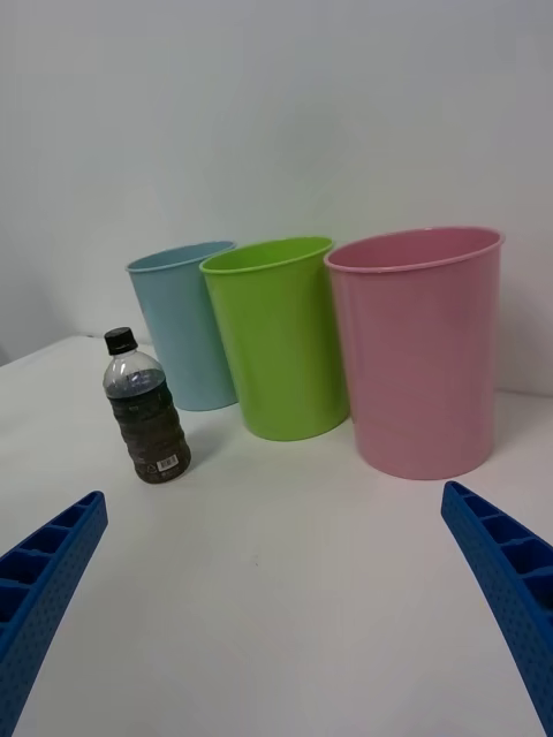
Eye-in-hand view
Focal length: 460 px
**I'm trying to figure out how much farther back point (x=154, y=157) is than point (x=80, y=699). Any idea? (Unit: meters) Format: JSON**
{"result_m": 0.433}

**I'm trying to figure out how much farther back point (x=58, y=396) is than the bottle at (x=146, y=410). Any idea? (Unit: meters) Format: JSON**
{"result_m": 0.346}

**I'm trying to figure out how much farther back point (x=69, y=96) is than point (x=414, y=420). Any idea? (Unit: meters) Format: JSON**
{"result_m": 0.365}

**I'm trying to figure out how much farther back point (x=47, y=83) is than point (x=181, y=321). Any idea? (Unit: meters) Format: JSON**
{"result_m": 0.188}

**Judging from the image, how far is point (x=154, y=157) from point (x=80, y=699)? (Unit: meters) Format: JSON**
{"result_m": 0.737}

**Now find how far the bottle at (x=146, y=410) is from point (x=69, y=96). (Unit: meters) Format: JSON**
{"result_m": 0.653}

